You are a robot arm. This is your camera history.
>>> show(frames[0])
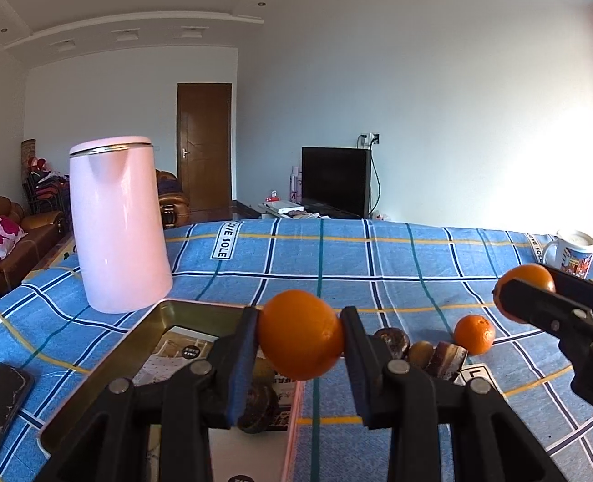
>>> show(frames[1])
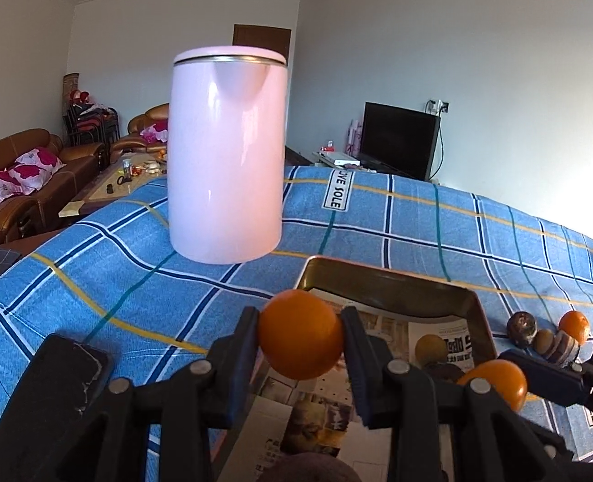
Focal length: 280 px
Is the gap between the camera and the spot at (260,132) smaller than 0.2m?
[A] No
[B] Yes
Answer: [A]
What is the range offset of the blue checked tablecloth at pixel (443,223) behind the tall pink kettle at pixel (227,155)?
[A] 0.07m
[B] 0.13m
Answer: [B]
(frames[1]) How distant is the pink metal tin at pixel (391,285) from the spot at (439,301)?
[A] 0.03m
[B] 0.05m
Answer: [B]
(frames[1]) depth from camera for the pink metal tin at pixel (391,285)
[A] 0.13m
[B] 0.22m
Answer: [B]
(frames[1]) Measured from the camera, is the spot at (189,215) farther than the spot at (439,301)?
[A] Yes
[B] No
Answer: [A]
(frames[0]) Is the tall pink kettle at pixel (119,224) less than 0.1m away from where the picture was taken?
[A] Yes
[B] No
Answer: [B]
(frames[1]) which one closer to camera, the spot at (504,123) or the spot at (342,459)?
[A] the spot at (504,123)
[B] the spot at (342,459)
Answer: [B]
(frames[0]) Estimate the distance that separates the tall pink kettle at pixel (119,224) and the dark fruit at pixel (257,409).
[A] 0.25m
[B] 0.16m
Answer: [A]
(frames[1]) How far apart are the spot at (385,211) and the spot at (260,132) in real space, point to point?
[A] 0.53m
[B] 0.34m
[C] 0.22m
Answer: [C]
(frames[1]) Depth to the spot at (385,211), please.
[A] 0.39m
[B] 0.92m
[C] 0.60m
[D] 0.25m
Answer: [A]
